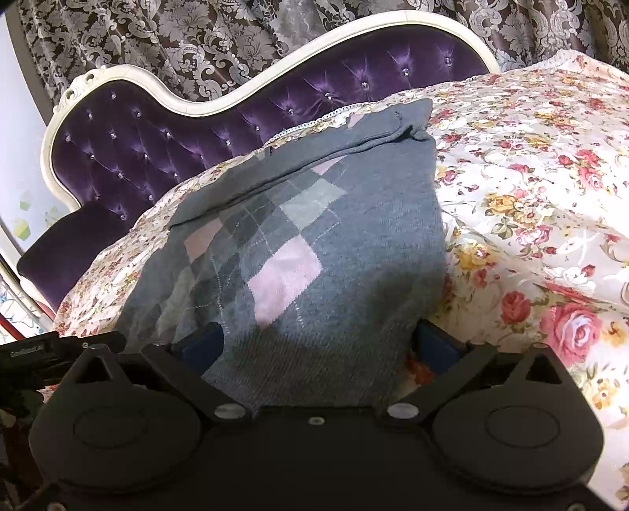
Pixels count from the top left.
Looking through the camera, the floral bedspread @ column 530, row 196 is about 6.7 inches away.
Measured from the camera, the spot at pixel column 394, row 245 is 6.7 inches away.
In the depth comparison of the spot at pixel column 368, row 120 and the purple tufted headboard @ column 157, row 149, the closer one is the spot at pixel column 368, row 120.
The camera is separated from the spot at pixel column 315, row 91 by 22.5 inches.
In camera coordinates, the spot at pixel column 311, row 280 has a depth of 7.3 inches.
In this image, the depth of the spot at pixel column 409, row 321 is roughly 5.1 inches.
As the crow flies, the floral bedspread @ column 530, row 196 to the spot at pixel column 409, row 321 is 5.6 inches.
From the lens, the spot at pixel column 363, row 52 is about 19.8 inches away.
